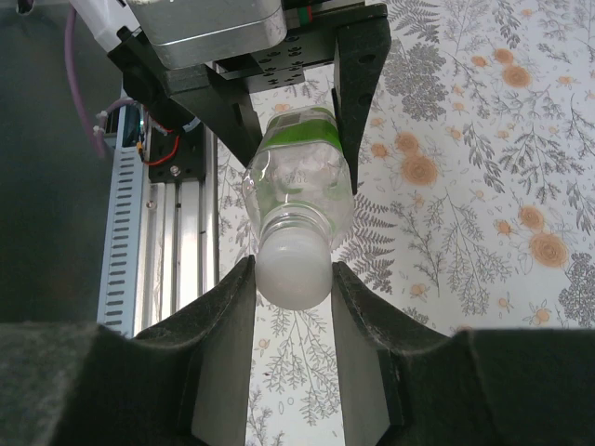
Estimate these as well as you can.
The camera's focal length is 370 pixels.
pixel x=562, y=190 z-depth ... 44.7 cm.
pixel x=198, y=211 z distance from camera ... 44.7 cm.
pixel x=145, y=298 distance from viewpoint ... 40.5 cm.
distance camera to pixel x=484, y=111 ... 49.6 cm.
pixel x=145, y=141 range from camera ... 48.4 cm.
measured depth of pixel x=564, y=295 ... 39.8 cm.
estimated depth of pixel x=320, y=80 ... 52.2 cm.
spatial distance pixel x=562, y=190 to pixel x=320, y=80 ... 34.7 cm.
